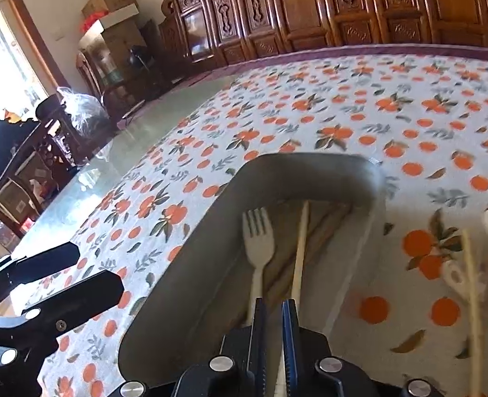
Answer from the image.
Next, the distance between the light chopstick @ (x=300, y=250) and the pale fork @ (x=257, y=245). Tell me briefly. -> About 3.6 centimeters, straight-line.
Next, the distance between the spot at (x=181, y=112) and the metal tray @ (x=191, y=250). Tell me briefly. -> About 55.9 centimeters, straight-line.
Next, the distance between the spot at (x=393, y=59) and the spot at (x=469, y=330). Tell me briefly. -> About 55.7 centimeters, straight-line.
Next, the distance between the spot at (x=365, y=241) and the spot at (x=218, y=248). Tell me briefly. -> About 12.3 centimeters, straight-line.
